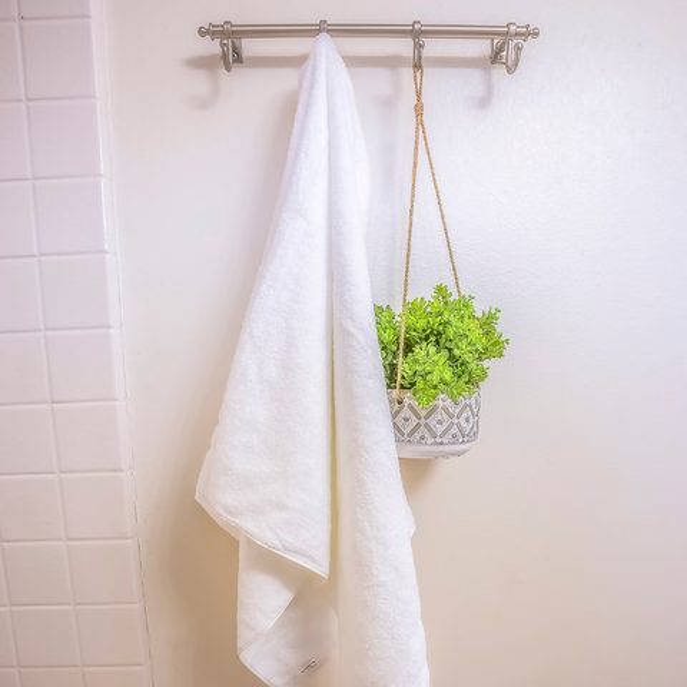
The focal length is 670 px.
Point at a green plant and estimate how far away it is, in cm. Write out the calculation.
Position in the image: (440, 345)
Edges: (381, 351), (507, 339)
Apparent span = √((507 - 381)² + (351 - 339)²) = 127 px
True span ≈ 17.4 cm
Depth = focal length × true span / apparent span = 670 × 17.4 / 127 = 91.8 cm
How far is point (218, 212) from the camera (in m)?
1.091
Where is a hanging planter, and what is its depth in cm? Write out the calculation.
Position in the image: (435, 351)
Edges: (421, 67), (441, 457)
Apparent span = √((441 - 421)² + (457 - 67)²) = 391 px
True span ≈ 54.1 cm
Depth = focal length × true span / apparent span = 670 × 54.1 / 391 = 92.7 cm
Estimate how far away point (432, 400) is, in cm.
91.3
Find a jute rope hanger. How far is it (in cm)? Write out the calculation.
Position in the image: (411, 211)
Edges: (400, 400), (420, 62)
Apparent span = √((420 - 400)² + (400 - 62)²) = 339 px
True span ≈ 52.4 cm
Depth = focal length × true span / apparent span = 670 × 52.4 / 339 = 103.6 cm
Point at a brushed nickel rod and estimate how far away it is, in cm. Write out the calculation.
Position in the image: (415, 32)
Edges: (198, 32), (536, 37)
Apparent span = √((536 - 198)² + (37 - 32)²) = 338 px
True span ≈ 49.8 cm
Depth = focal length × true span / apparent span = 670 × 49.8 / 338 = 98.7 cm
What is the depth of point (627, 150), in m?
1.092
